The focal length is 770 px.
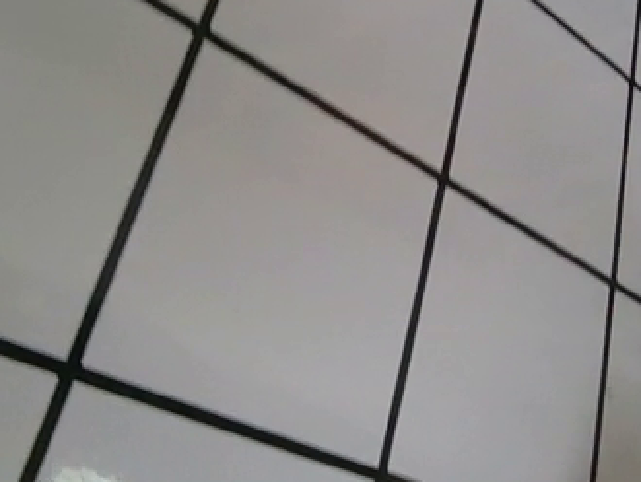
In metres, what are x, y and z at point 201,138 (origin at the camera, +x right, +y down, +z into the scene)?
(-0.033, -0.029, 0.214)

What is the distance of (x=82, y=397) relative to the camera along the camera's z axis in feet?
0.610

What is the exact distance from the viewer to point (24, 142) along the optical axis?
185 mm

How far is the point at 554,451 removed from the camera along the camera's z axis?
11.03 inches

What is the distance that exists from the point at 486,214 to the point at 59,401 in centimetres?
16.1

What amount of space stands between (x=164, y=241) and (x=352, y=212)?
6.4 centimetres

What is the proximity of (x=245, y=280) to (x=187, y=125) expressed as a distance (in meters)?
0.046

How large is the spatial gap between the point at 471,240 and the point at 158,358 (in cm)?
12.3

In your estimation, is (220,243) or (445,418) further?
(445,418)

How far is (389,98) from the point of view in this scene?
0.258 m

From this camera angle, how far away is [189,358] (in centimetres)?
20.3

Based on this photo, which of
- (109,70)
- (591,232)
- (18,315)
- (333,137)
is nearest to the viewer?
(18,315)

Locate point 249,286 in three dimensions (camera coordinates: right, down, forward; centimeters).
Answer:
(-2.0, 1.2, 21.7)

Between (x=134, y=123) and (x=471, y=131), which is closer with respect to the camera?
(x=134, y=123)

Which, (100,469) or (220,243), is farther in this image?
(220,243)

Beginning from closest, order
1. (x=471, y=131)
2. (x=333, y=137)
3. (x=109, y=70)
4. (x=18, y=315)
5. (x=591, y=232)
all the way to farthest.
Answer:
1. (x=18, y=315)
2. (x=109, y=70)
3. (x=333, y=137)
4. (x=471, y=131)
5. (x=591, y=232)

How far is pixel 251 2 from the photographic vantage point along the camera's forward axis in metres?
0.230

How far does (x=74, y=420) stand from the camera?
18.4 centimetres

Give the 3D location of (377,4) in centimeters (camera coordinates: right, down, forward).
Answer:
(2.0, -8.2, 26.1)

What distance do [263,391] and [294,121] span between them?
0.080 metres

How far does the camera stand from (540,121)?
30.5 centimetres

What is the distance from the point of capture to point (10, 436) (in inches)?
6.92

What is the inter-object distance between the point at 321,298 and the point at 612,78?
7.64 inches
